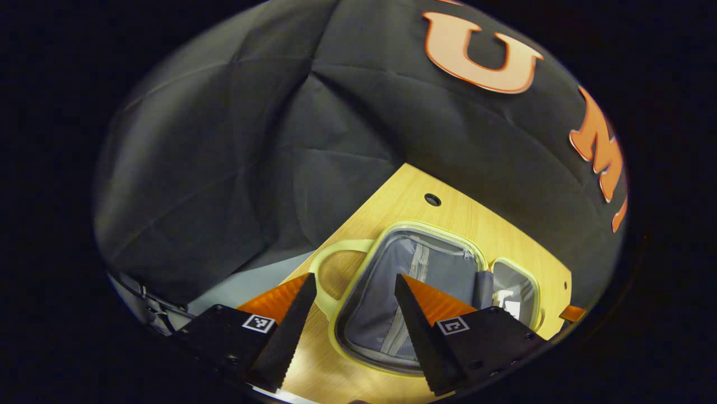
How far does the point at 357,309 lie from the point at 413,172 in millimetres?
577

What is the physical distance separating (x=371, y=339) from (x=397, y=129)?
0.658 meters

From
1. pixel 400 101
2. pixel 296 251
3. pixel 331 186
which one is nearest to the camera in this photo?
pixel 400 101

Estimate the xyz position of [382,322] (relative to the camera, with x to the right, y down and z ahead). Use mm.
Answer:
(37, 204, 219)

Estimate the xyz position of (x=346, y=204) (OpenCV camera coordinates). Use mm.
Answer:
(-56, -7, 865)

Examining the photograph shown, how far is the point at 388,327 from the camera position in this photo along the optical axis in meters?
0.213

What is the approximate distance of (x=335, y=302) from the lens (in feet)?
0.801

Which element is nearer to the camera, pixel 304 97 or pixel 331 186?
pixel 304 97

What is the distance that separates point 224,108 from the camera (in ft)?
1.144

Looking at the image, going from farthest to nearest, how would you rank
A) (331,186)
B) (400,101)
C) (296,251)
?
(296,251) → (331,186) → (400,101)

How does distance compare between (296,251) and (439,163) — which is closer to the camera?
(439,163)

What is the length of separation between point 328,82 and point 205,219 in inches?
30.65

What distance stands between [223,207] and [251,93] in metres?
0.511

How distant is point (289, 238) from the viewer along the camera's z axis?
1.009 m

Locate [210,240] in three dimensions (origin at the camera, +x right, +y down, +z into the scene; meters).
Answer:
(-0.691, 0.187, 0.618)

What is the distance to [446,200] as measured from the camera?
56.7 centimetres

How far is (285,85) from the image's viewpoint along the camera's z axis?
1.532 ft

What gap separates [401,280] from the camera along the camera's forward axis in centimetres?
13.9

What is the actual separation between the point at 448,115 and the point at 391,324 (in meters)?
0.597

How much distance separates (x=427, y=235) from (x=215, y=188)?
2.333 ft

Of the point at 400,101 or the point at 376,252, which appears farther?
the point at 400,101

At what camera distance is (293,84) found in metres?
0.484

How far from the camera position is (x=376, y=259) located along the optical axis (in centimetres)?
30.1
